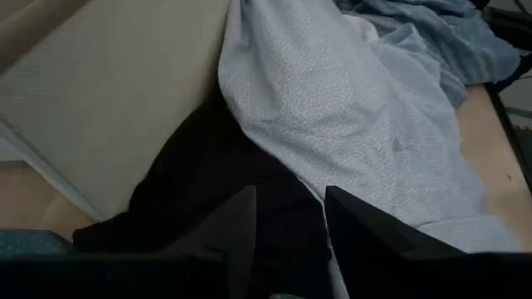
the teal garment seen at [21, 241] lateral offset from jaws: left: 20.4 centimeters
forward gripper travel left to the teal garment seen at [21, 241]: 7.6 centimeters
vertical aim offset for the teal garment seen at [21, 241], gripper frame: down: 8.2 centimeters
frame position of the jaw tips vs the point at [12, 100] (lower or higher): lower
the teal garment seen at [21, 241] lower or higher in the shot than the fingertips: lower
